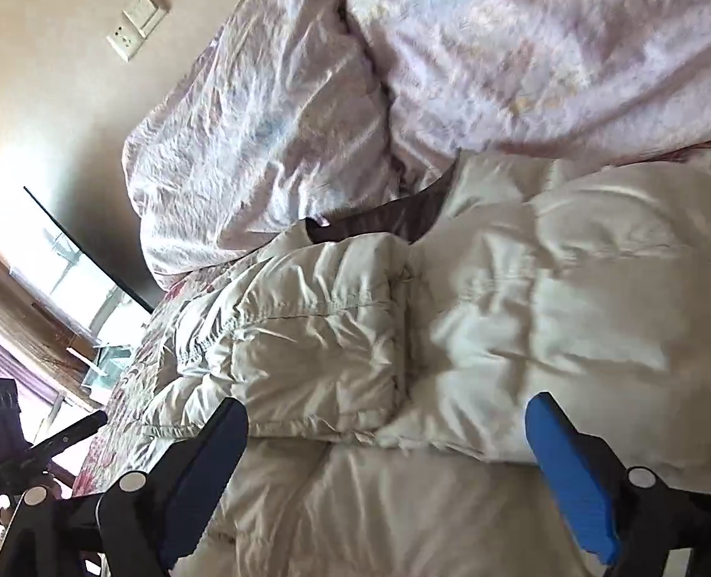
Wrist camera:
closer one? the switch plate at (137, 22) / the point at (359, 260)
the point at (359, 260)
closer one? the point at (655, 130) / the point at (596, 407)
the point at (596, 407)
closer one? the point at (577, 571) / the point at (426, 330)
the point at (577, 571)
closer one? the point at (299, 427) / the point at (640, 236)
the point at (640, 236)
